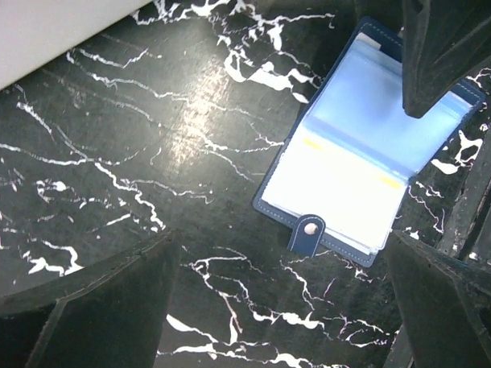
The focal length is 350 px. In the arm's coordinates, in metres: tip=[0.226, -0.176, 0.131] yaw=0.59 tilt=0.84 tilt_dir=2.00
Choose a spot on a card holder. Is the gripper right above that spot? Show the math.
Card holder: at (354, 120)
Where the gripper would land: (256, 212)
Error right in the image ≈ 0.067 m
Error up in the image ≈ 0.067 m
Image right, in the arm's axes = (cos(yaw), sin(yaw)) = (cos(0.59), sin(0.59)) = (0.831, 0.556)
Image up, in the arm's axes = (-sin(yaw), cos(yaw)) = (-0.556, 0.831)
Move = error right · image right + error up · image up = 0.067 · (0.831, 0.556) + 0.067 · (-0.556, 0.831) = (0.018, 0.093) m
Target = tip + move = (0.226, -0.176) + (0.018, 0.093) = (0.244, -0.083) m
Length of the move = √(0.018² + 0.093²) = 0.095 m
Lined up (within 0.02 m)? 0.095 ≥ 0.02, so no
